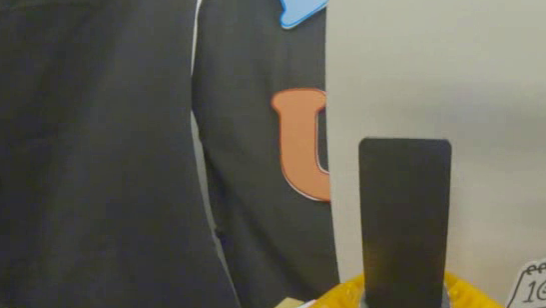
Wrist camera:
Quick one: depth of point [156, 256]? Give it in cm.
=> 101.0 cm
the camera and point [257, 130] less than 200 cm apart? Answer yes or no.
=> yes
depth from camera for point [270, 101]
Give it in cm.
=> 96.9 cm
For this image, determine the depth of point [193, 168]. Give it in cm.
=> 111.6 cm
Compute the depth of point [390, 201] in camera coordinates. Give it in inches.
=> 4.1 in
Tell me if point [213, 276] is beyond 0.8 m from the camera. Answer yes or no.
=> yes
